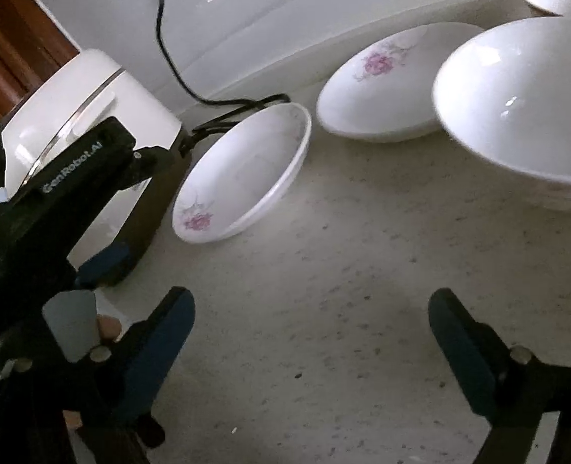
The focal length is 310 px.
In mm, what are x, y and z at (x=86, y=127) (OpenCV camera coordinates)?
(-218, -108, 275)

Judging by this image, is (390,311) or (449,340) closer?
(449,340)

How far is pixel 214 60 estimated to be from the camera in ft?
1.23

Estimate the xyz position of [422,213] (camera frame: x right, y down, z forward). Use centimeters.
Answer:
(8.0, -1.0, 17.0)

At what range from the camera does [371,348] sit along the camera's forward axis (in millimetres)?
147

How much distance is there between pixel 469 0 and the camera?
197mm

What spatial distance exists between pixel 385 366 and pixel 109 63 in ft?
1.39

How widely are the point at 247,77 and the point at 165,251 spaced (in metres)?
0.25

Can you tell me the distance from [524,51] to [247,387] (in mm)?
253

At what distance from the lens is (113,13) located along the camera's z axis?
13.07 inches

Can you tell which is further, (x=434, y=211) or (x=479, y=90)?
(x=434, y=211)

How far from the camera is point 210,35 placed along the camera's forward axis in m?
0.34

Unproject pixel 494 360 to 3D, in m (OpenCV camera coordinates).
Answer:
(0.053, 0.035, 0.062)

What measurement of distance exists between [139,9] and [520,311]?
515 millimetres

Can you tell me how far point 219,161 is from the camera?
33.3cm

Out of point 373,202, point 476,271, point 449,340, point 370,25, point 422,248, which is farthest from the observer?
point 370,25

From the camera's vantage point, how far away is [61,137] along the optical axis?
0.26 m

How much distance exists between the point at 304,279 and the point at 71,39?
590 mm

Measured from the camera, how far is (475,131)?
0.12 meters

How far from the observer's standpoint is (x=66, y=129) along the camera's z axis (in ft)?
0.85

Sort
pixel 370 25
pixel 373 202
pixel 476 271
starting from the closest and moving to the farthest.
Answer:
pixel 476 271 → pixel 373 202 → pixel 370 25

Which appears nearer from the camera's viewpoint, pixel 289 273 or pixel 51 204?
pixel 51 204

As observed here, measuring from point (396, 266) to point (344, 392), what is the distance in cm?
7.4
